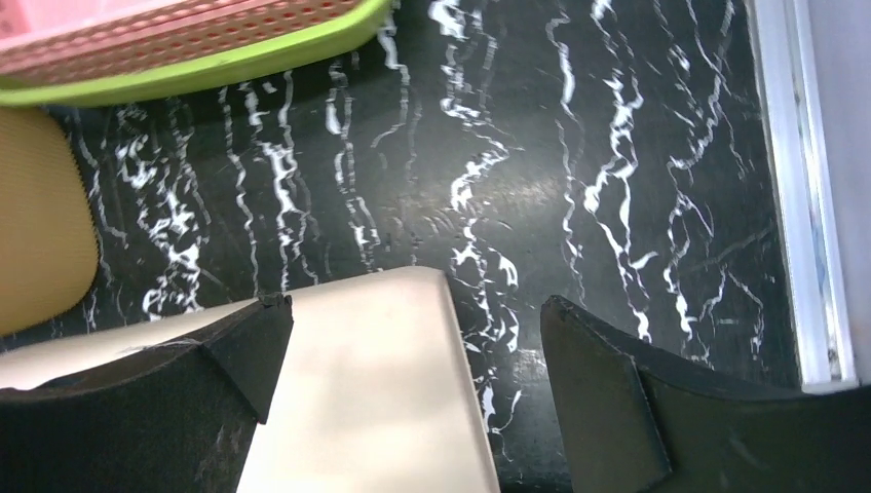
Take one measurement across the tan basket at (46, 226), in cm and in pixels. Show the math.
True size ≈ 17.4 cm
Opposite edges: (48, 117), (48, 317)
Size in pixels = 317 − 117 = 200 px
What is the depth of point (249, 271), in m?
0.385
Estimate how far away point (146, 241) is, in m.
0.393
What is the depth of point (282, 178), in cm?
38.3
